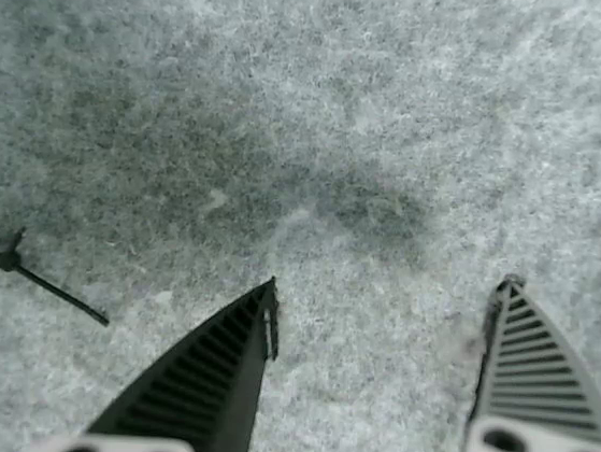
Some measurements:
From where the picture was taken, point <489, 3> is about 150 mm away.
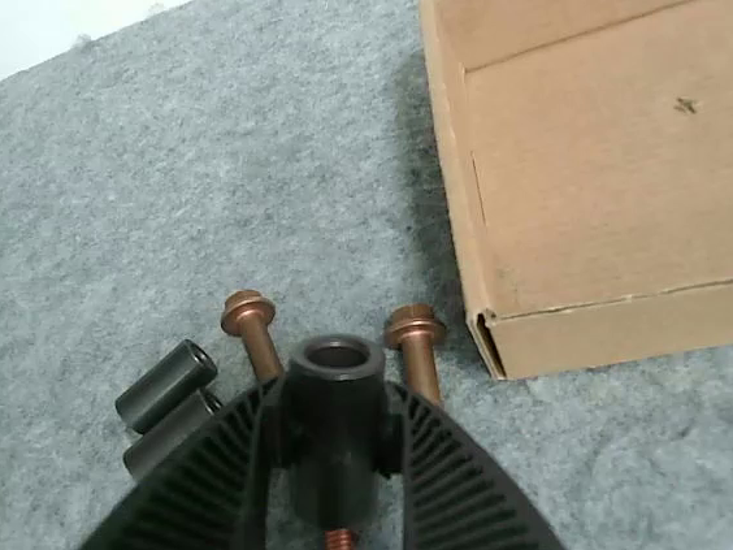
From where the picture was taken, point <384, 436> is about 118 mm away.
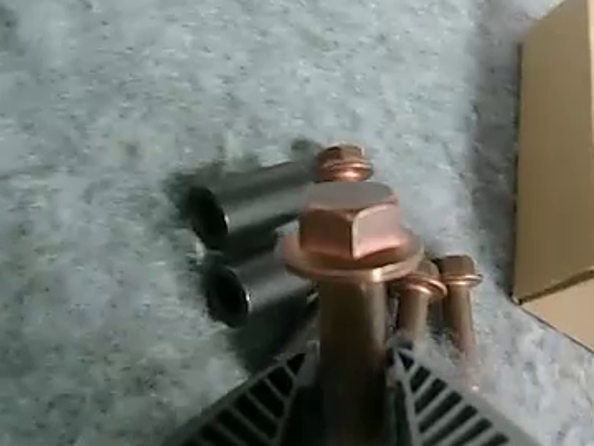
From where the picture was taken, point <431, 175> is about 274 mm away.
